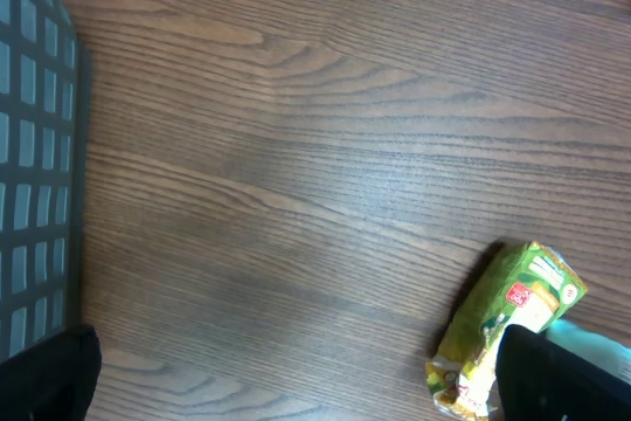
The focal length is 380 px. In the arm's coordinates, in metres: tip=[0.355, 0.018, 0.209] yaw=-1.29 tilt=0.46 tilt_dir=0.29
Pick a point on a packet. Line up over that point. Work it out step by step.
Packet: at (528, 288)
Where the gripper would land: (292, 253)
Gap right in the image: about 0.166 m
Gap up in the image: about -0.019 m
Image right, in the arm's axes = (cos(yaw), sin(yaw)) = (cos(-1.29), sin(-1.29)) = (0.277, -0.961)
Image up, in the arm's axes = (-sin(yaw), cos(yaw)) = (0.961, 0.277)
Move = gap right * image right + gap up * image up = 0.166 * (0.277, -0.961) + (-0.019) * (0.961, 0.277) = (0.028, -0.165) m
Goal = tip + move = (0.355, 0.018) + (0.028, -0.165) = (0.383, -0.147) m
Distance to move = sqrt(0.028^2 + (-0.165)^2) = 0.167 m
Lined up before the move (within 0.02 m)? 0.167 >= 0.02, so no
